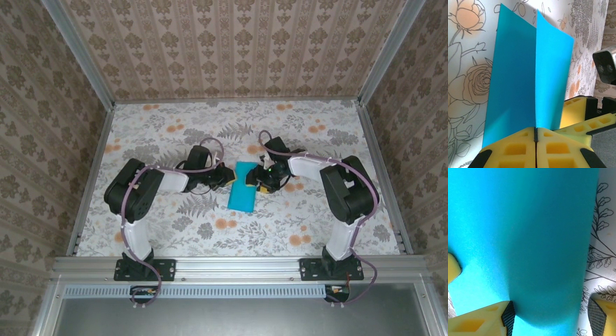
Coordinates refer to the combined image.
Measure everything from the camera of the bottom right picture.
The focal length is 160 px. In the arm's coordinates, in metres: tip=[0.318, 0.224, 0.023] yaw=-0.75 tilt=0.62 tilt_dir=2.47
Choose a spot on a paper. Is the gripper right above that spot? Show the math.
Paper: pixel (513, 232)
Spot straight below the gripper: (552, 307)
Offset right in the image ≈ -0.016 m
Offset up in the image ≈ 0.048 m
Image right, in the arm's axes = (cos(yaw), sin(yaw)) = (cos(-0.75), sin(-0.75)) = (0.732, -0.682)
Image up, in the arm's axes = (-sin(yaw), cos(yaw)) = (0.682, 0.732)
Move = offset right × image right + offset up × image up = -0.016 × (0.732, -0.682) + 0.048 × (0.682, 0.732) = (0.021, 0.046) m
New position = tip + move = (0.318, 0.224) + (0.021, 0.046) = (0.339, 0.270) m
Length of the move = √(0.021² + 0.046²) = 0.051 m
Lined up (within 0.02 m)? 0.051 ≥ 0.02, so no
